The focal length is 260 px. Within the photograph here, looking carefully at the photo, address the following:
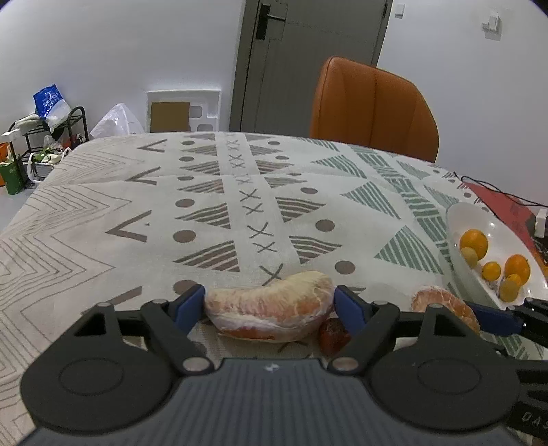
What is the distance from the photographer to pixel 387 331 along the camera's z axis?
7.5cm

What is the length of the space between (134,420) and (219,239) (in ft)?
0.55

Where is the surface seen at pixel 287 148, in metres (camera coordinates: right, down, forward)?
(0.024, -0.118, 0.358)

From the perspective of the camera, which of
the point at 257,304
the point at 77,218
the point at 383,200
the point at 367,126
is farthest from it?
the point at 367,126

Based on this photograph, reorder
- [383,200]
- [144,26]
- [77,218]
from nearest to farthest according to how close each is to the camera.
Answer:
[77,218] < [383,200] < [144,26]

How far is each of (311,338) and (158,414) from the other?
0.414 ft

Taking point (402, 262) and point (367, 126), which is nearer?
point (402, 262)

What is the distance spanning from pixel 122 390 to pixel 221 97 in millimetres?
1577

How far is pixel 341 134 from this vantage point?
58.9 cm

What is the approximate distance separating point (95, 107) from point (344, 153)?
162.6 cm

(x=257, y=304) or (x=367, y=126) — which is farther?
(x=367, y=126)

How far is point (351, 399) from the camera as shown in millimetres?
45

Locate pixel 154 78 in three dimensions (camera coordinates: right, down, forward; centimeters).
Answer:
(-69.2, -89.2, 120.3)

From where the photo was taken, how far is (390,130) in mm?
679

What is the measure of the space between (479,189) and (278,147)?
49.7 centimetres

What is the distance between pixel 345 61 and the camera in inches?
22.12

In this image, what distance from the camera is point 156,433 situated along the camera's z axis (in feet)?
0.11

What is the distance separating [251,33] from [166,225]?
1.44 meters

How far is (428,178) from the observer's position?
1.252 feet

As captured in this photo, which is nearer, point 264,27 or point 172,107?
point 264,27

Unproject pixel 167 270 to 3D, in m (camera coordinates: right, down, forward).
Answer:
(-0.073, 0.030, 0.170)

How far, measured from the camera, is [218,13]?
1016 mm

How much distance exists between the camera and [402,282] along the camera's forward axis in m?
0.20
